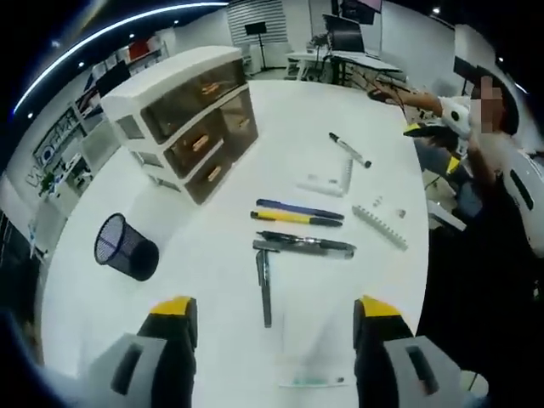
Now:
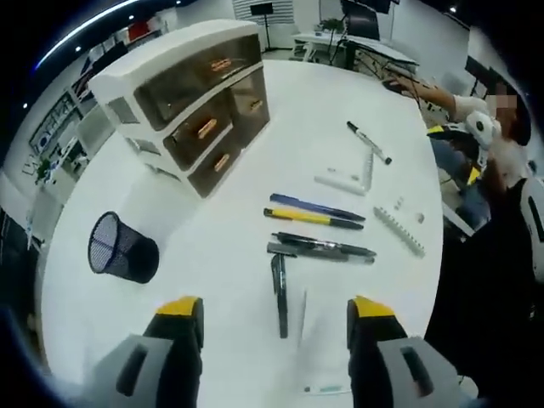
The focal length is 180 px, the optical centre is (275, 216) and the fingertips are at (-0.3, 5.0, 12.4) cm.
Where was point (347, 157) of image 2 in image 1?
[327, 164]
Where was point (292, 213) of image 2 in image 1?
[276, 215]
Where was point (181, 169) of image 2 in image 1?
[179, 178]
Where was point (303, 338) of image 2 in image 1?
[287, 327]
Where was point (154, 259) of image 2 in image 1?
[153, 260]
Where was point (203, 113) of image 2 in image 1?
[197, 130]
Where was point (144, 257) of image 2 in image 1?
[144, 258]
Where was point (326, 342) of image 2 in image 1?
[309, 331]
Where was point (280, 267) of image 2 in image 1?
[263, 261]
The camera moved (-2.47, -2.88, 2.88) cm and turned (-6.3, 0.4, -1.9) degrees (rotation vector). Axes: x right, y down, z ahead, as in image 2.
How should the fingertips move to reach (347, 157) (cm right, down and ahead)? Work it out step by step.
In image 1: (327, 164)
Lens distortion: too large to triangulate
Depth ≈ 27.7 cm
Right of the camera ≈ 12.2 cm
Down from the camera ≈ -10.0 cm
From the fingertips = (right, down, depth) − fingertips = (12.2, -10.0, 27.7) − (-0.3, 5.0, 12.4) = (12.5, -15.0, 15.3) cm
If I closed now, would that point be between the fingertips? no
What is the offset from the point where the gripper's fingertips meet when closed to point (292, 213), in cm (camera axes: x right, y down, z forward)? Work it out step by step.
In image 1: (276, 215)
Lens distortion: small
With the camera's turn undone = (276, 215) rotated by (6.3, -0.4, 1.9) degrees = (275, 195)
Disparity in y = 195 − 213 = -18 px
Pixels from centre = 195 − 216 = -21 px
Depth = (focal length × move down − pixels from centre × move ahead) ÷ disparity = (180 × (-2.88) − (-21) × 2.88) ÷ (-18) = (-518.4 − (-60.48)) ÷ (-18) = -457.92 ÷ (-18) = 25.4 cm
Right of the camera = (x − centre x) × depth ÷ focal length = (292 − 275) × 25.4 ÷ 180 = 2.4 cm
Down from the camera = (y − centre y) × depth ÷ focal length = (213 − 216) × 25.4 ÷ 180 = -0.4 cm
From the fingertips = (right, down, depth) − fingertips = (2.4, -0.4, 25.4) − (-0.3, 5.0, 12.4) = (2.7, -5.4, 13.0) cm
If I closed now, would that point be between the fingertips? no
